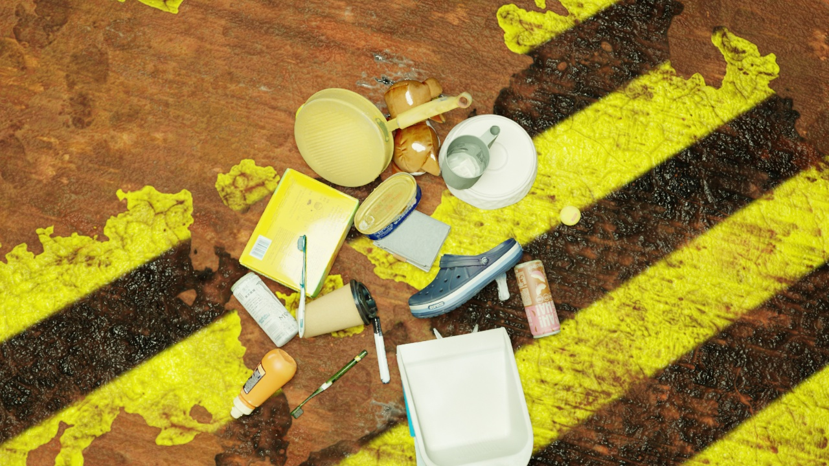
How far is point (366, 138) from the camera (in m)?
1.072
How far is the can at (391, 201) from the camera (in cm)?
116.4
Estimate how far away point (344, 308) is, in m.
1.089
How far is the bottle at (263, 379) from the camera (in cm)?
111.7
